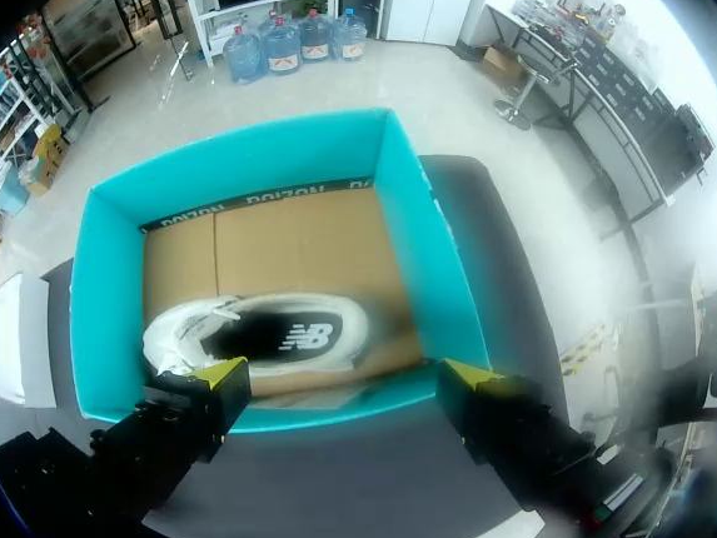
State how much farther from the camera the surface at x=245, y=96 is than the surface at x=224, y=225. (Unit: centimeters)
113 centimeters.
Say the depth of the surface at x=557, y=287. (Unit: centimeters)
125 centimeters.
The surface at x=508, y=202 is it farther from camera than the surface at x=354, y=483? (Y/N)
Y.
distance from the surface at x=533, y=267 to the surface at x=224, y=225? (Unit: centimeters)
151 centimeters.
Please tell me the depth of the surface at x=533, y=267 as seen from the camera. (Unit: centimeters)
127 centimeters.
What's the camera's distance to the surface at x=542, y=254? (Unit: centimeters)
130 centimeters.
